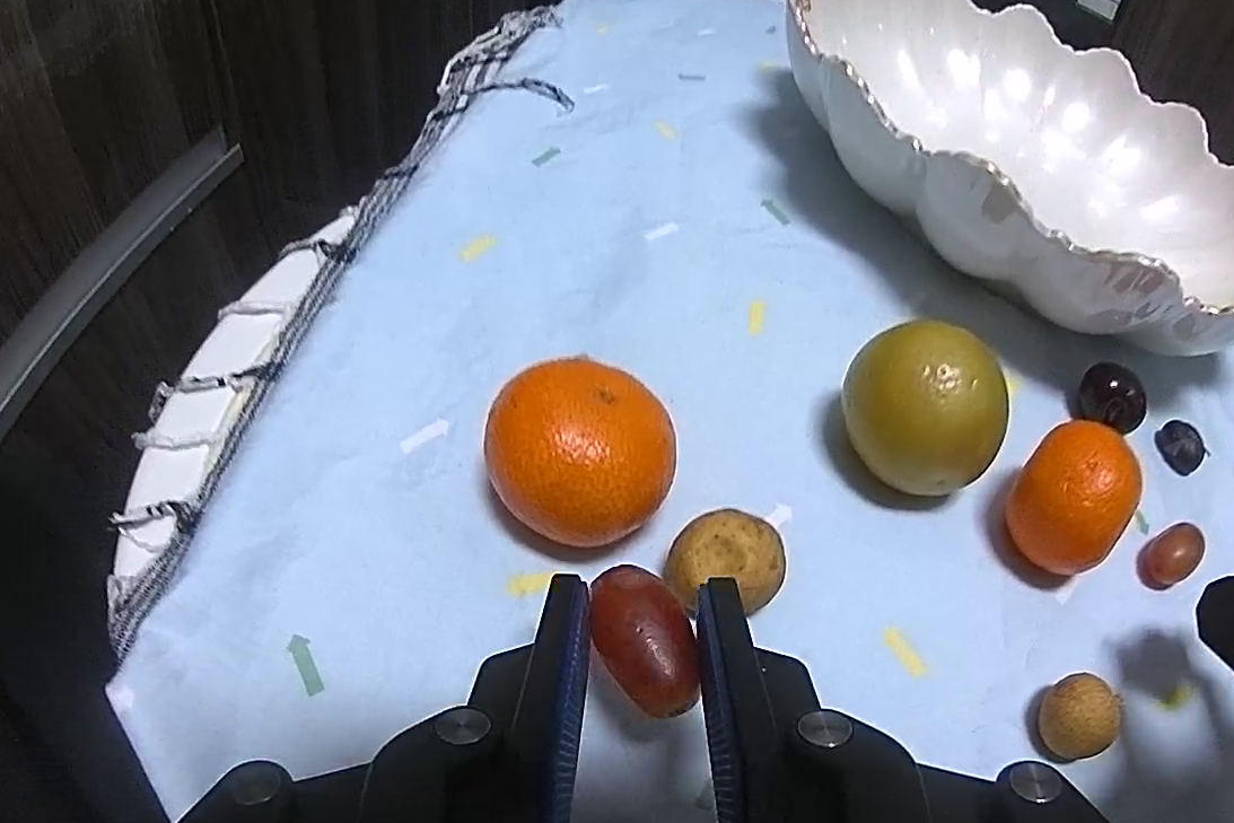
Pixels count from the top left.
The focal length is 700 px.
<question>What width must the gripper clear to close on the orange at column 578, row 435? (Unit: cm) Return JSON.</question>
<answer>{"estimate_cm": 4.3}</answer>
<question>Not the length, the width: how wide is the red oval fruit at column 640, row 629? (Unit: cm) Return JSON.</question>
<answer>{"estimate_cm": 1.6}</answer>
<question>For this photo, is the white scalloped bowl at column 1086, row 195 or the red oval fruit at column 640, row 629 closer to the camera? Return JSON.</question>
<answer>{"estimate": "red oval fruit"}</answer>
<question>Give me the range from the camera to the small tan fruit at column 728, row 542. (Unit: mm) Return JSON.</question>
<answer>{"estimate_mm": 148}</answer>
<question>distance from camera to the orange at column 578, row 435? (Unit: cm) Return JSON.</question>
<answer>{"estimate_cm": 14.6}</answer>
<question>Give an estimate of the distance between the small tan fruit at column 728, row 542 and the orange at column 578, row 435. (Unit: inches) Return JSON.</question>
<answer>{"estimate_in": 1.6}</answer>
